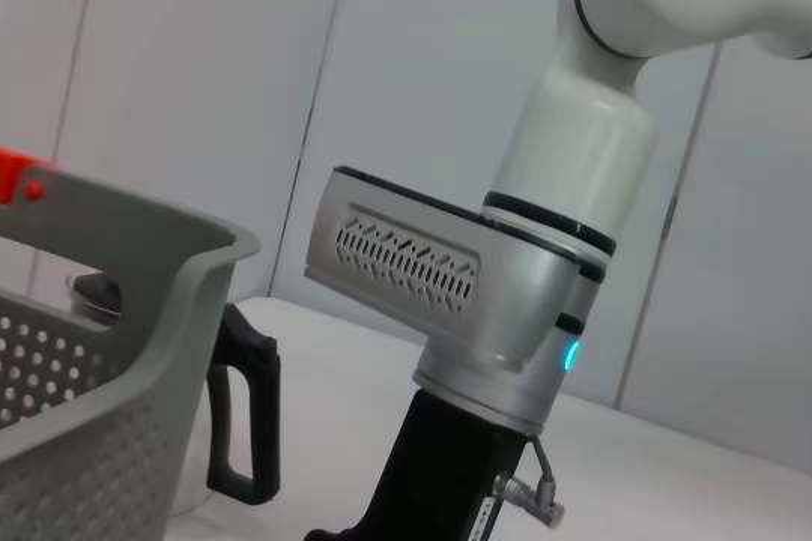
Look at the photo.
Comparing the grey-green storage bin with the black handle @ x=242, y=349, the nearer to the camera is the grey-green storage bin.
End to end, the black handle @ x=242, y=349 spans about 10 centimeters.
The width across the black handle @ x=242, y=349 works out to 4 centimeters.
